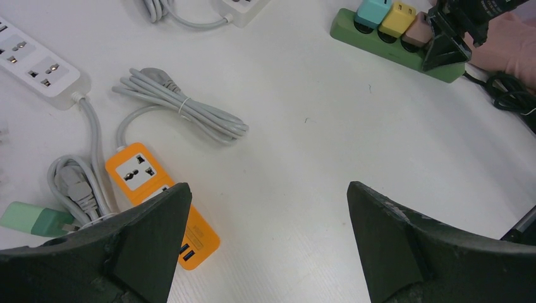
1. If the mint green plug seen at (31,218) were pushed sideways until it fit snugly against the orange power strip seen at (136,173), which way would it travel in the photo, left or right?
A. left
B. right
B
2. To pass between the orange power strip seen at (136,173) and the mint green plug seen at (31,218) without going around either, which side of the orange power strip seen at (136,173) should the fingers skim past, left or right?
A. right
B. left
B
